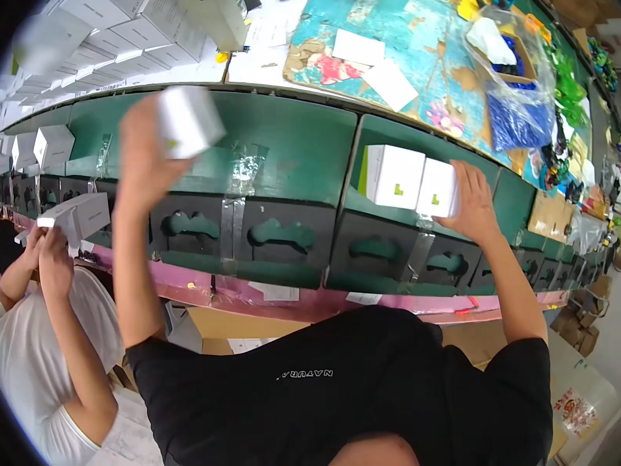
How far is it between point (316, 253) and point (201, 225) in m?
0.247

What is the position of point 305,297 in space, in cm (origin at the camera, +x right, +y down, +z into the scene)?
(-1.7, 18.2, 66.1)

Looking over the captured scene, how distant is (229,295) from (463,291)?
26.24 inches

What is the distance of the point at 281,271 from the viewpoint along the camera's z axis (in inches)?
19.56

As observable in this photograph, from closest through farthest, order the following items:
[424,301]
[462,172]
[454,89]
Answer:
[462,172] < [454,89] < [424,301]

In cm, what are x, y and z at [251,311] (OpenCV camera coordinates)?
(-17.8, 23.3, 67.5)

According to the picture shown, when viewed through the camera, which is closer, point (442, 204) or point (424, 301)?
point (442, 204)

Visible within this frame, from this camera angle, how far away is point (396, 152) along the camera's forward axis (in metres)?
0.343

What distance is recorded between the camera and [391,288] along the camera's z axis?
0.557 metres

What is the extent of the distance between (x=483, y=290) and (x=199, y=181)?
77.8 centimetres

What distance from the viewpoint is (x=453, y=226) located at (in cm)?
37.5

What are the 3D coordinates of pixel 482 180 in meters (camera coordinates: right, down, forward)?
(0.307, -0.095, 0.342)

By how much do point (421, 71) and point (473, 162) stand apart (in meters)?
0.244

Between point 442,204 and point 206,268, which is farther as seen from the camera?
point 206,268

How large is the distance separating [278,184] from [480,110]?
1.645 feet

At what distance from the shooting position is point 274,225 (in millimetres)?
496

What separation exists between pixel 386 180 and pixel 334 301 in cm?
41.6

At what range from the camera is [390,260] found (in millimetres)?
530

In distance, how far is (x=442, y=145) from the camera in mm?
450

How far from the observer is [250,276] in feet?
1.649

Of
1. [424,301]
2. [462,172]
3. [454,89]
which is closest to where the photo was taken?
[462,172]

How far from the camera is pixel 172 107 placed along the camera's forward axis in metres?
0.235
